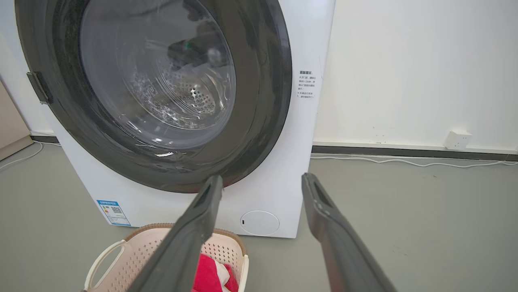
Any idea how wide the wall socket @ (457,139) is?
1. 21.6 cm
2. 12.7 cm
2.

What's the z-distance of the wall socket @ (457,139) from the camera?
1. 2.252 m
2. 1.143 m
2.

